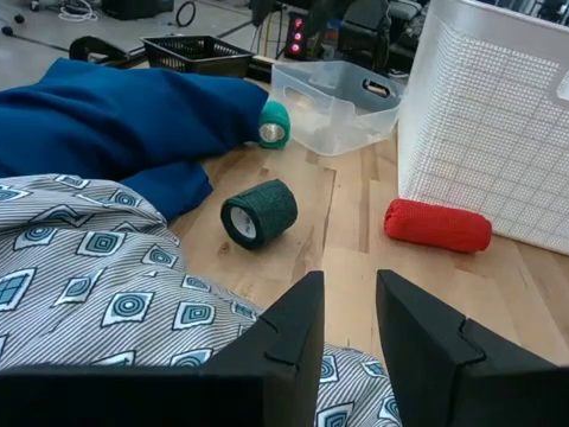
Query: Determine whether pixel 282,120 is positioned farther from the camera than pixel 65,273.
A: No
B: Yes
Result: B
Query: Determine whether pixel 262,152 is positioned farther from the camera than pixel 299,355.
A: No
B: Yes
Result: B
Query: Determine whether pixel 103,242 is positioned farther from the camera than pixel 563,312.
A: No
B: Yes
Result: A
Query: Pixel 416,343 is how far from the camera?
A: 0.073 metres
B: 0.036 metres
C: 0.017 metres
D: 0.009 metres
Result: A
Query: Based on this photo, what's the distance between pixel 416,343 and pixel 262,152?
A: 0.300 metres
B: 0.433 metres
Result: B
